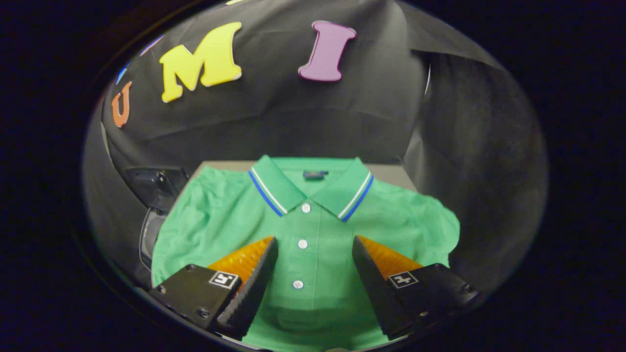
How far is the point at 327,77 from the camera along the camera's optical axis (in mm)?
403

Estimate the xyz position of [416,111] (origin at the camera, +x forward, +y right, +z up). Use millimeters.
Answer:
(410, 336, 256)

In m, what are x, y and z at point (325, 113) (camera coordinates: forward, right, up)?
(0.502, 0.027, 0.252)

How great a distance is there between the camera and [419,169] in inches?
19.04

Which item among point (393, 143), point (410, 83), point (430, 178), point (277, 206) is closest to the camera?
point (277, 206)

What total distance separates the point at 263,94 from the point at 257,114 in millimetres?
87

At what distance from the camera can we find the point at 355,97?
447mm

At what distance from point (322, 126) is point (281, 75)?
0.850ft

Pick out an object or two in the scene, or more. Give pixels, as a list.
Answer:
- dark neck label (314,174)
- grey counter (391,176)
- green polo shirt (313,254)

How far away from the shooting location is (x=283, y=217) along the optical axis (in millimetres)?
156

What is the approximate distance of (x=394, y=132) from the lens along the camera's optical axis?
49.3 centimetres

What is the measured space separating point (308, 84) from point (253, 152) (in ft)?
1.200

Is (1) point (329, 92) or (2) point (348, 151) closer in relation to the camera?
(1) point (329, 92)

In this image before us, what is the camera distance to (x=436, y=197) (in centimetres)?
41.5

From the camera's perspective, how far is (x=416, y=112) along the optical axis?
0.411m

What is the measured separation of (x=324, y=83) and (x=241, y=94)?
0.274m

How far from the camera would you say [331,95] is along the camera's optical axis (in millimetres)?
451

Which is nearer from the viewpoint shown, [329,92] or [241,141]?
[329,92]
